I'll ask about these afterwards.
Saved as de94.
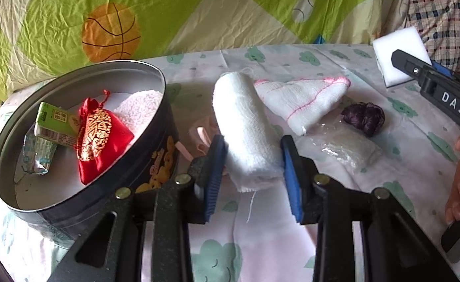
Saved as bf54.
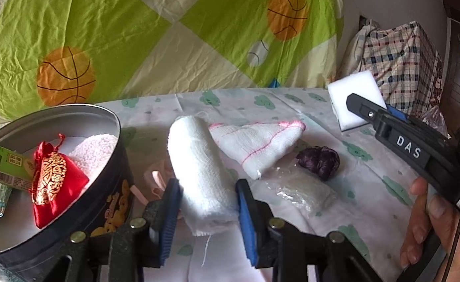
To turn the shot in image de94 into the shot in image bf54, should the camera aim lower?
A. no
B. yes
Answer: A
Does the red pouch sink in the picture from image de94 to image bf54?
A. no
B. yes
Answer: B
